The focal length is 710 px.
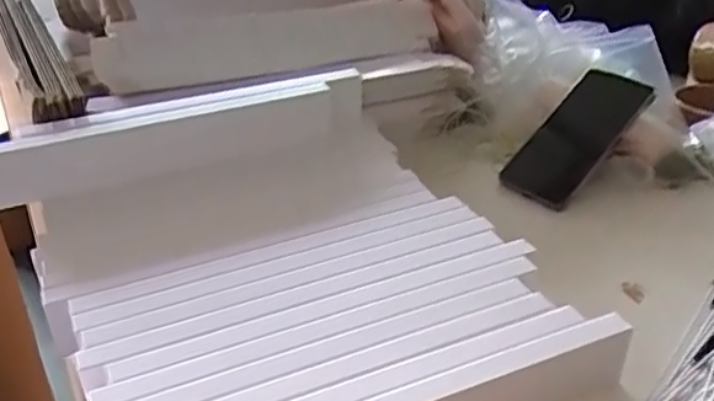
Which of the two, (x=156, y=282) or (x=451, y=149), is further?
(x=451, y=149)

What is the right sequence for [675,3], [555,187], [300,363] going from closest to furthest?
[300,363] → [555,187] → [675,3]

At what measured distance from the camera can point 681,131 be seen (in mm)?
693

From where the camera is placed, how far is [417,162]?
0.751m

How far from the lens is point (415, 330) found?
458mm

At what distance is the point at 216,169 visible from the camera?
2.198 ft

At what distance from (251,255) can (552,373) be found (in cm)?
22.3

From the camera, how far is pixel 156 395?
41.6cm

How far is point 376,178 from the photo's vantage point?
62.5 centimetres

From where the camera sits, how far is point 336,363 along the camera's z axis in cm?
43.7

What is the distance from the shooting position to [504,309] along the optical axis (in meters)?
0.469

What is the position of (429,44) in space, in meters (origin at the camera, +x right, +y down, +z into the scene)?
(0.077, -0.166, 0.753)

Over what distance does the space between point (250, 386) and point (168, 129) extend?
26.7cm

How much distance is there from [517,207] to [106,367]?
0.401 m

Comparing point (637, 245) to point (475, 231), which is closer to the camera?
point (475, 231)

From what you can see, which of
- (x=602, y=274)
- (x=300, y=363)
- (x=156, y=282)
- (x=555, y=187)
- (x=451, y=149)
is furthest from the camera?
(x=451, y=149)

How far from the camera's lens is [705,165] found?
2.201 ft

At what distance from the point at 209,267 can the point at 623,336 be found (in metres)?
0.284

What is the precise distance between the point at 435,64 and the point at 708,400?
401 millimetres

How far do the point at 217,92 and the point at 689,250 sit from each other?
0.422 meters

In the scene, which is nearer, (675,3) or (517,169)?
(517,169)

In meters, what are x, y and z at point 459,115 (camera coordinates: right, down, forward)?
(0.110, -0.092, 0.755)

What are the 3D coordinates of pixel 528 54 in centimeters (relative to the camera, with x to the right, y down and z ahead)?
(18.8, -15.9, 77.0)
